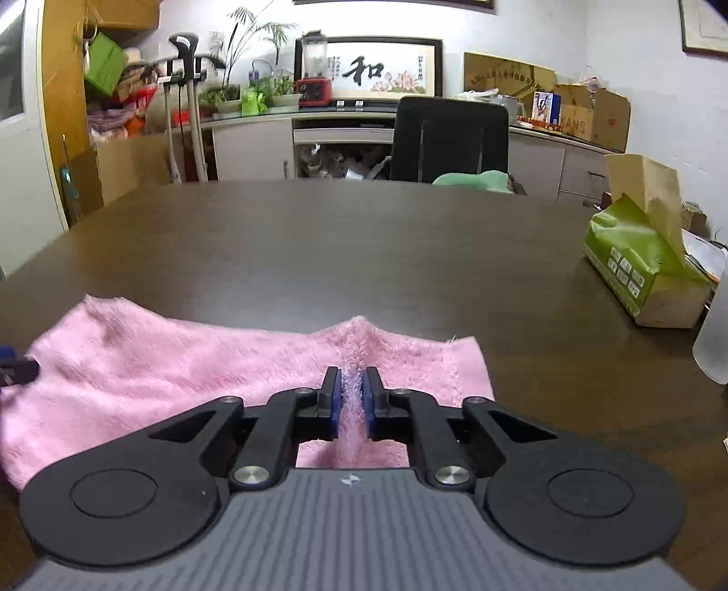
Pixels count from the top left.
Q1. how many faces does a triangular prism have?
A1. A triangular prism has five faces.

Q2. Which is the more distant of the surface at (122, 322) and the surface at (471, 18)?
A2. surface at (471, 18)

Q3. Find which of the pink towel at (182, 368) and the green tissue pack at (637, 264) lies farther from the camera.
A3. green tissue pack

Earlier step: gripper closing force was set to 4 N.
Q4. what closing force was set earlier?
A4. The closing force was set to 4 N.

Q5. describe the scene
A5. A gripper is positioned over a dark table with a crumpled cloth lying across it. Behind the table are a chair and a long counter holding potted plants, a framed picture and cardboard boxes. The walls are white and the room looks lived-in and a bit cluttered.

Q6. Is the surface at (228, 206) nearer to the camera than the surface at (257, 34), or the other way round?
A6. surface at (228, 206)

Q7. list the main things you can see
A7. pink cloth, dark table, green tissue pack, black chair, plants, framed picture, cardboard boxes

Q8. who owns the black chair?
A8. A photo can't show who owns the chair, so I can't tell.

